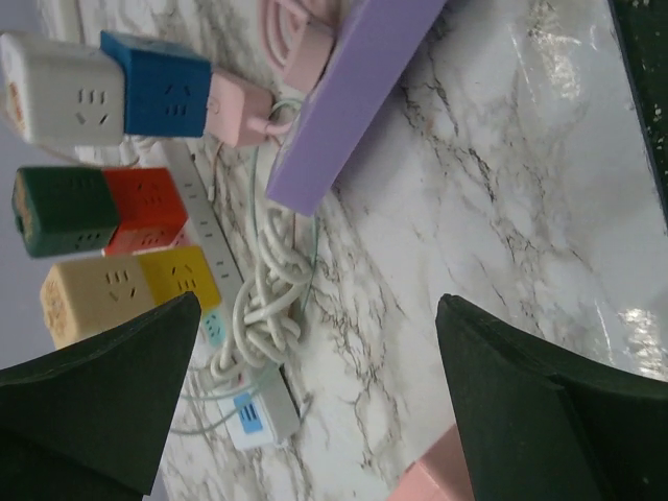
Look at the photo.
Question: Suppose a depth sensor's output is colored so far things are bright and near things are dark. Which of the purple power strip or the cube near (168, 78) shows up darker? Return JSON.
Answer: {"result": "the purple power strip"}

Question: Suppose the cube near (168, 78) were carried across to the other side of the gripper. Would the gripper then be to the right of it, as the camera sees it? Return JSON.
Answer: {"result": "no"}

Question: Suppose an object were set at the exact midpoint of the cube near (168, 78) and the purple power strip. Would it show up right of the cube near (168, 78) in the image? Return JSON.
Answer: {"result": "yes"}

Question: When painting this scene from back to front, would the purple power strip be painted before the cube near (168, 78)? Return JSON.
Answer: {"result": "no"}

